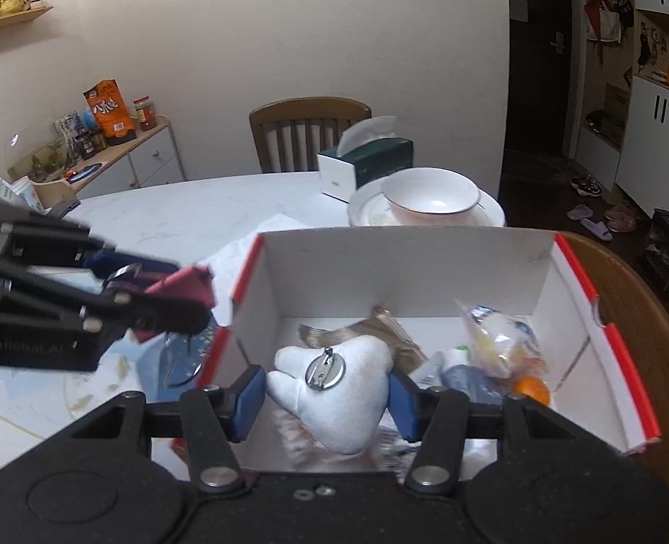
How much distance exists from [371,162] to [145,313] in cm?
46.4

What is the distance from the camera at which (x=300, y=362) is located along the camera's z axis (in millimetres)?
140

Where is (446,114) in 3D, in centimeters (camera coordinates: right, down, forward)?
(40.0, -56.3, 115.4)

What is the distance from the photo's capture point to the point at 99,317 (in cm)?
10.5

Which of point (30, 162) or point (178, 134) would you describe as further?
point (178, 134)

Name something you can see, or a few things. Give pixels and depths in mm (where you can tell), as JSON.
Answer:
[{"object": "bowl", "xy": [432, 198], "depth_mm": 427}, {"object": "tissue box", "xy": [365, 165], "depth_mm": 526}, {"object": "white tooth-shaped plush", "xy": [334, 403], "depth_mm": 123}, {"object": "table", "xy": [180, 211], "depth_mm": 617}, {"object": "red-and-white box", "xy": [430, 259], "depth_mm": 317}, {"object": "small orange", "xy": [532, 388]}]

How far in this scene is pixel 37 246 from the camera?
130 mm

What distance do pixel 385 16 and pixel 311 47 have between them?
0.900ft

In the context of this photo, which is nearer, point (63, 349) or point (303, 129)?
point (63, 349)

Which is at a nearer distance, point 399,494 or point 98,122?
point 399,494

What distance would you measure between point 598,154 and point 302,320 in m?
2.75

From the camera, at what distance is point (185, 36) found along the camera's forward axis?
3.387 feet

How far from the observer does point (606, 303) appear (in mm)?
372

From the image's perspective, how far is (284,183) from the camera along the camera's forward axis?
654 millimetres

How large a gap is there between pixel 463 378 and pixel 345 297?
0.503 ft

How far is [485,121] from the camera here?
114.0 cm

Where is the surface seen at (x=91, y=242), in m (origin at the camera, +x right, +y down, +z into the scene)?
(-0.124, -0.017, 0.154)

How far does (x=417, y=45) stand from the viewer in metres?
1.01
